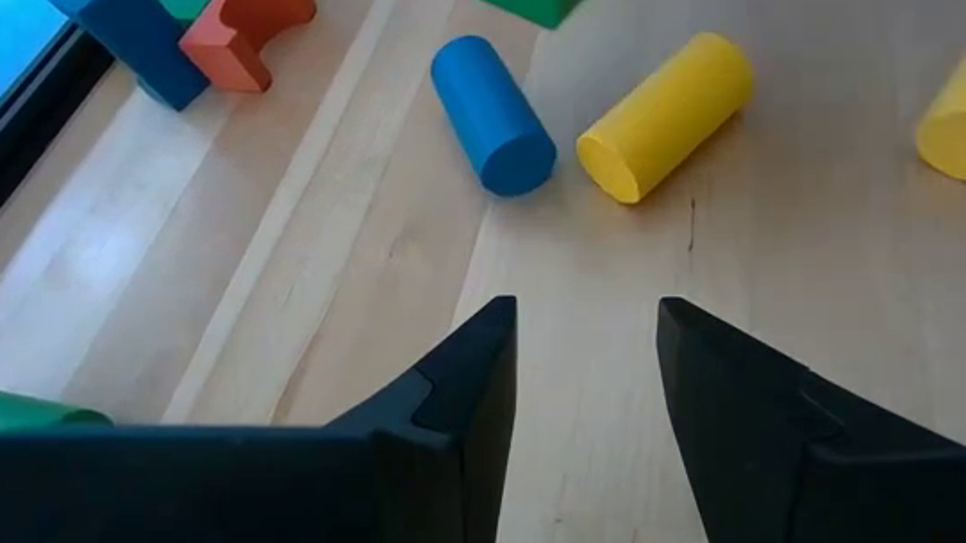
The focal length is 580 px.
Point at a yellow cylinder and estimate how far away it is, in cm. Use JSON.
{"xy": [663, 116], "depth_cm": 18.8}
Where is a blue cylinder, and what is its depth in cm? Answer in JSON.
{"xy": [493, 113], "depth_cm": 20.2}
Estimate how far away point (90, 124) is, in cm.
29.0
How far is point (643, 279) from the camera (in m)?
0.188
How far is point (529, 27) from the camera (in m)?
0.262
